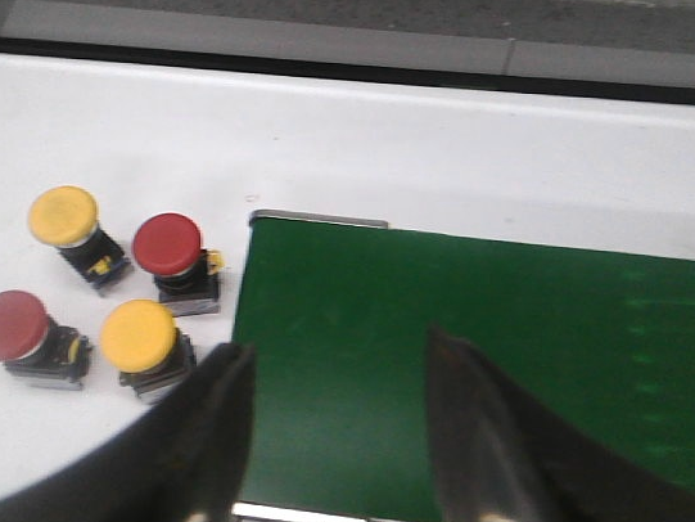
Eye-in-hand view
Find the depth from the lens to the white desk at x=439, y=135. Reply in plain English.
The white desk at x=439, y=135 lies at roughly 47.1 centimetres from the camera.
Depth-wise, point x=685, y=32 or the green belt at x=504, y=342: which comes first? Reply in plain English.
Weighing point x=685, y=32 against the green belt at x=504, y=342 for camera distance, the nearer is the green belt at x=504, y=342.
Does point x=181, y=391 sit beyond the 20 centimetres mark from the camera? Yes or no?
no
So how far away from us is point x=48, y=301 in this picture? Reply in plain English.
The z-distance from the camera to point x=48, y=301 is 40.6 centimetres.
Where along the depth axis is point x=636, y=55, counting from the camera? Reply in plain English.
Point x=636, y=55 is at a depth of 45.1 centimetres.
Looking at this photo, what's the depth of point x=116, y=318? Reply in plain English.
From the viewpoint of this photo, point x=116, y=318 is 32.3 centimetres away.
